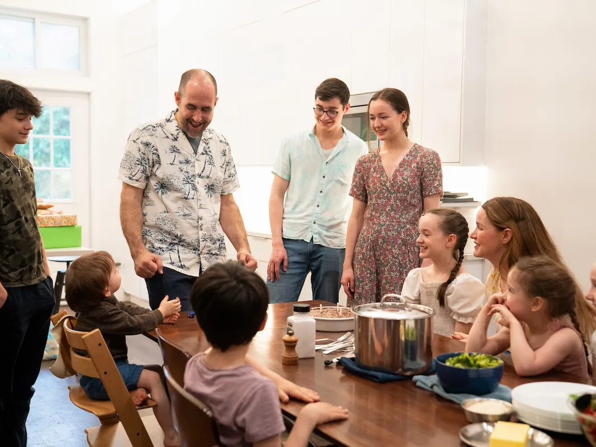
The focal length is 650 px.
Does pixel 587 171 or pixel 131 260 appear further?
pixel 131 260

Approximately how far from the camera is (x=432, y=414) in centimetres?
142

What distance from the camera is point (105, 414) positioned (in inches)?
88.0

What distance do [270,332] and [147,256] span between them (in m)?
0.64

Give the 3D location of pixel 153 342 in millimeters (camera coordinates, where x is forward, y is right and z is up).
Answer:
(5469, -1219, -1005)

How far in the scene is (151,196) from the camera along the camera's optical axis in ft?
8.77

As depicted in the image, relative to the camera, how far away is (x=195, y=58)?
6.17 meters

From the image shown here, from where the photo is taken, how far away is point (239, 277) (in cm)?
145

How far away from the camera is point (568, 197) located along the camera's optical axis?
353cm

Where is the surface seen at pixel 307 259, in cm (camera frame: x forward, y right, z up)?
(333, 5, -19)

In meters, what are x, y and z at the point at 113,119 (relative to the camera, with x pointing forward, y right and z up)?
(7.24, -2.06, 1.16)

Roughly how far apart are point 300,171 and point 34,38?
475cm

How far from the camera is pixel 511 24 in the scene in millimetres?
3779

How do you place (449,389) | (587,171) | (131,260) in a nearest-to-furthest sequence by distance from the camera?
(449,389), (587,171), (131,260)

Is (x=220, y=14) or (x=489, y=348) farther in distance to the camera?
(x=220, y=14)

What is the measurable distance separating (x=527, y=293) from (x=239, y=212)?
4.86 ft

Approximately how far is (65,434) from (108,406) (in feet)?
4.13

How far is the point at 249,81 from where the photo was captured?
217 inches

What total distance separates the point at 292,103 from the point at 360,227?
7.16 feet

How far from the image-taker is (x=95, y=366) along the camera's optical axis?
6.23ft

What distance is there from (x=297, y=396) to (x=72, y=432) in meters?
2.29

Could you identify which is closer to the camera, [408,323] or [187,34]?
[408,323]

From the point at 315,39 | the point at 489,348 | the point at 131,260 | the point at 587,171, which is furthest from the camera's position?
the point at 131,260
